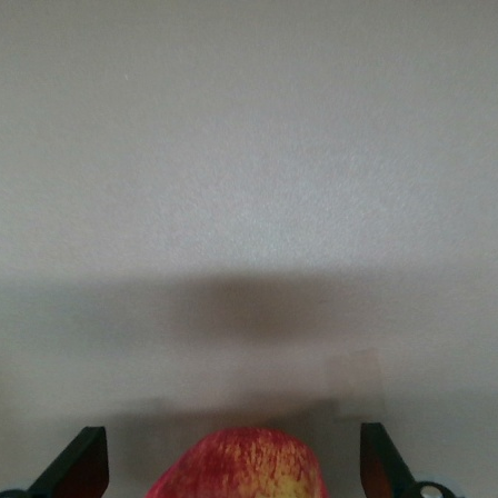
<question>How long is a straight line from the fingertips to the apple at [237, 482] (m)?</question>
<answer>0.025</answer>
